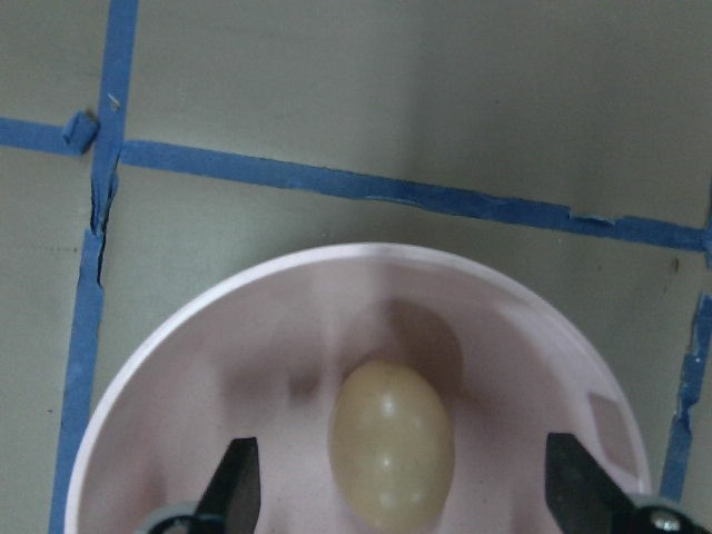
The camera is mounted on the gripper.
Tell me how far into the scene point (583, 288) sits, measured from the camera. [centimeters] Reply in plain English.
It's roughly 20.0 cm from the lens.
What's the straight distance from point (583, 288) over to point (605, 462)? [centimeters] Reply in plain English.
Best guess: 7.2 cm.
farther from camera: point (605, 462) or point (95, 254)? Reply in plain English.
That would be point (95, 254).
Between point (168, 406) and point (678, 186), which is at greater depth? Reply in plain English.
Probably point (678, 186).
